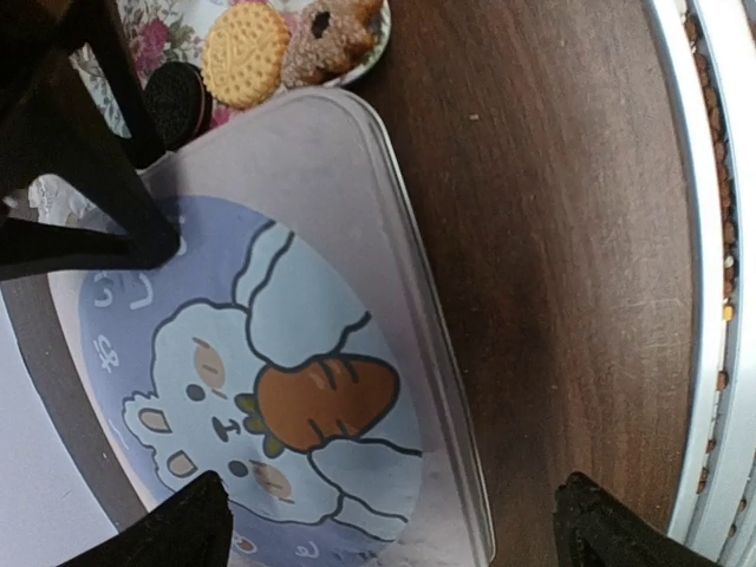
1. The golden cookie @ (248, 40) — how far ahead of the fingertips along the approach axis? In cm, please. Roughly is fine.
10 centimetres.
2. What is the depth gap between the gripper fingertips and the floral tray @ (167, 30), along the approach direction only? In cm, please. Roughly is fine.
14 centimetres.
3. Tell me how to nudge the arm so it's aiming right at the golden cookie @ (248, 40). In cm, please. Roughly is fine.
Left 6 centimetres, then up 13 centimetres.
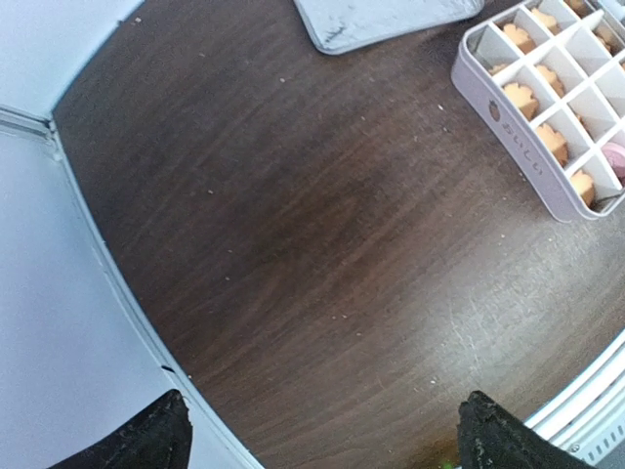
4. The golden cookie @ (552, 139) — how far ahead of the fingertips along the approach axis? In cm, please. Roughly is fine.
18 centimetres.
5. Tell me how to nudge the arm so it's aiming right at the golden cookie @ (552, 139). In cm, please. Roughly is fine.
Right 19 centimetres, then up 8 centimetres.
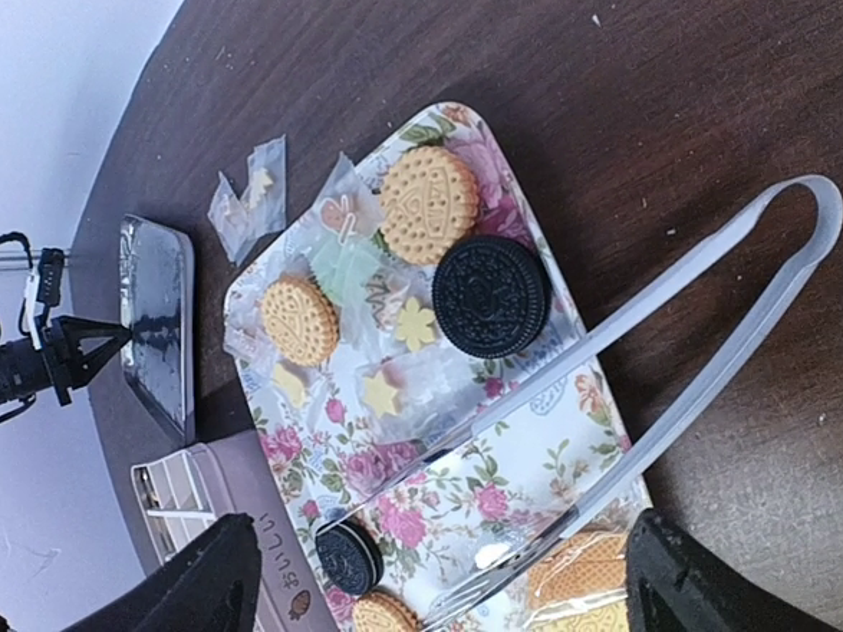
6. The floral tray @ (506, 481) — how far ahead of the fingertips along the approach axis? In cm, please. Roughly is fine.
8 centimetres.
7. Tell me how to nudge the arm so it's aiming right at the golden cookie @ (430, 194). In cm, please. Roughly is fine.
Left 0 centimetres, then up 4 centimetres.
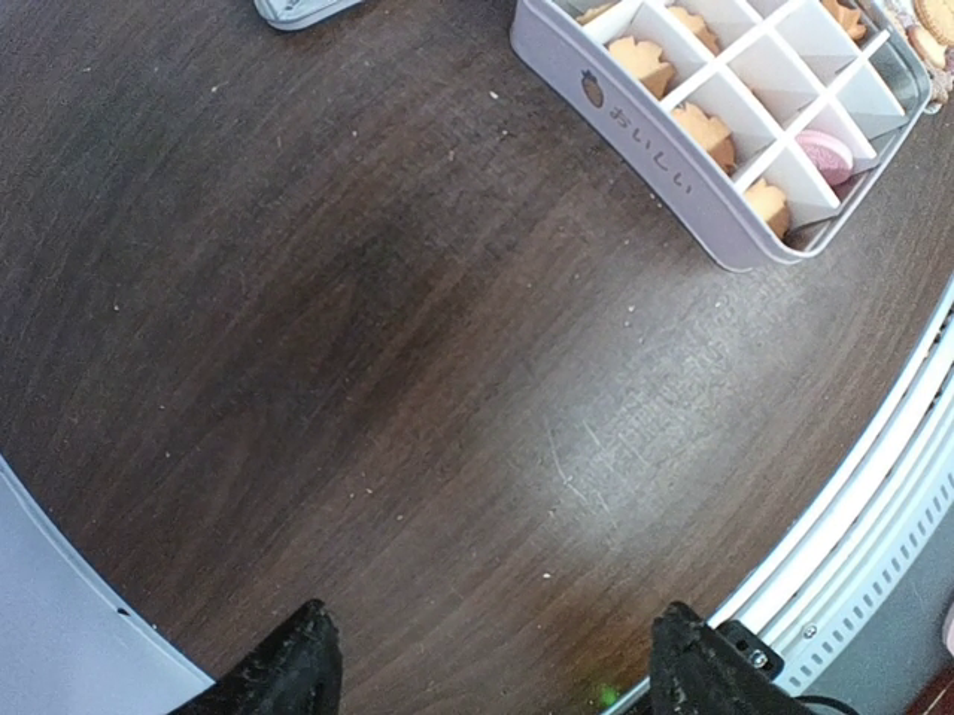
8. The pink cookie @ (829, 155) — how far ahead of the fingertips along the approach axis? In cm, please. Roughly is fine.
16 centimetres.
9. Tell me how to nudge the arm so it's aiming right at the golden cookie @ (641, 58). In cm, please. Roughly is fine.
Right 7 centimetres, then up 14 centimetres.
